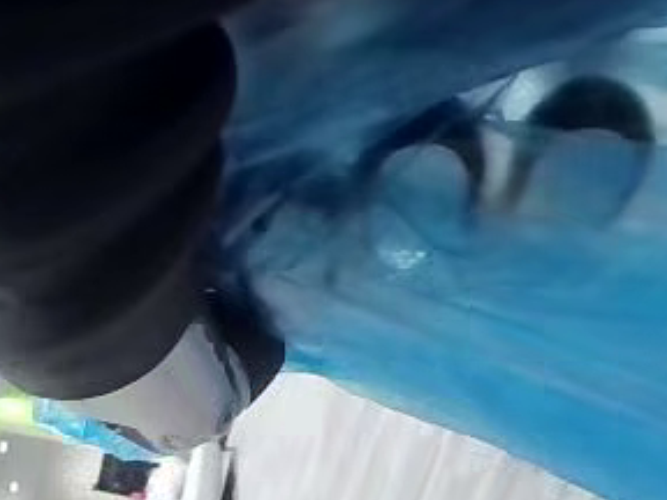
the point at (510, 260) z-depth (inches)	6
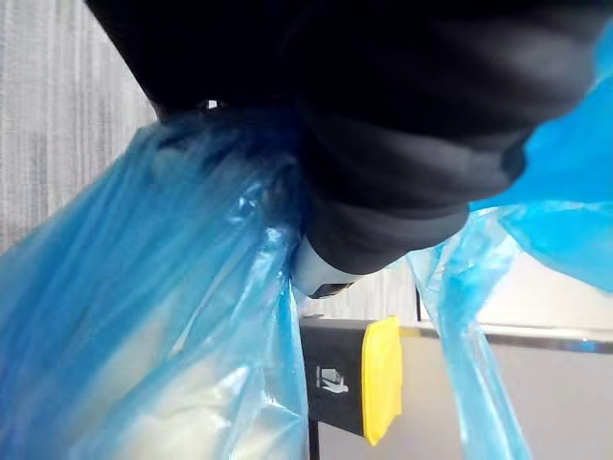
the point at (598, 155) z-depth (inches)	3
